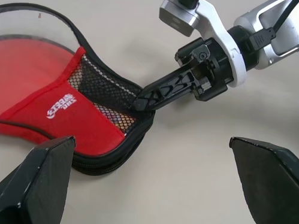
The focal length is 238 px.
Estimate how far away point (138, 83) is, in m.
0.31
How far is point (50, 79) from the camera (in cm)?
29.5
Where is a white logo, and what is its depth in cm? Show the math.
Location: (62, 105)
Edge pixels: (47, 115), (73, 96)
Size in the image = √((73 − 47)² + (115 − 96)²) = 32 px
True size ≈ 3.6 cm
Depth = focal length × true size ÷ size in the image = 238 × 3.6 ÷ 32 = 26.8 cm
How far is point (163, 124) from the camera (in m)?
0.27
